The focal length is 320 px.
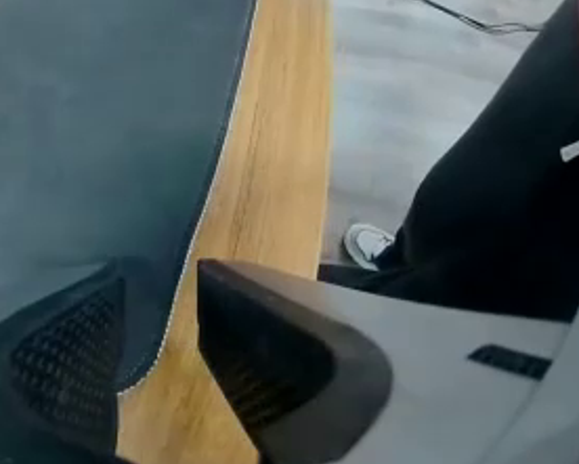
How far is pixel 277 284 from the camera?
0.307 feet

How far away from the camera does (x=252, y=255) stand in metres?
0.142

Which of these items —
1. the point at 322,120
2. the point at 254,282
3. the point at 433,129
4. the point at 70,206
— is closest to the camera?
the point at 254,282

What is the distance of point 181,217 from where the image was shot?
0.449 feet

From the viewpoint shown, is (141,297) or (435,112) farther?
(435,112)

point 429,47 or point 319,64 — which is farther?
point 429,47

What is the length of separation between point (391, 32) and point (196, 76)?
147.0 centimetres

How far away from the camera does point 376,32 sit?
1.277 metres

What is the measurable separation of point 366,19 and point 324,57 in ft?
4.677

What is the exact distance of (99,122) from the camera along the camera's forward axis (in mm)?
130

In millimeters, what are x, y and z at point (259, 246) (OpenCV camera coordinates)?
(-13, 6, 143)

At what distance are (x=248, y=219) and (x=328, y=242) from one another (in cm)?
94.0

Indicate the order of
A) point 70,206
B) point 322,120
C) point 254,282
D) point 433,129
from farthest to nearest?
point 433,129 → point 322,120 → point 70,206 → point 254,282

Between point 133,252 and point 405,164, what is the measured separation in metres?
1.153

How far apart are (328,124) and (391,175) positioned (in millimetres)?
1040

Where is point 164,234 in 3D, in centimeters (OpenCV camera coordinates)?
(-5.2, 0.3, 13.3)

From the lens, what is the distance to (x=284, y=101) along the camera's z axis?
162 millimetres

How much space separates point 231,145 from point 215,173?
17 mm

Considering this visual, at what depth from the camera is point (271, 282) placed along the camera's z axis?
0.310ft

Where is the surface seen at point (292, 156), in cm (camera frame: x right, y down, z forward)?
(0.3, -3.5, 15.6)

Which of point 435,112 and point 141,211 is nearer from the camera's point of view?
point 141,211

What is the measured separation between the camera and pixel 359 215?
43.25 inches

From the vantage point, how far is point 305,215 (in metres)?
0.150
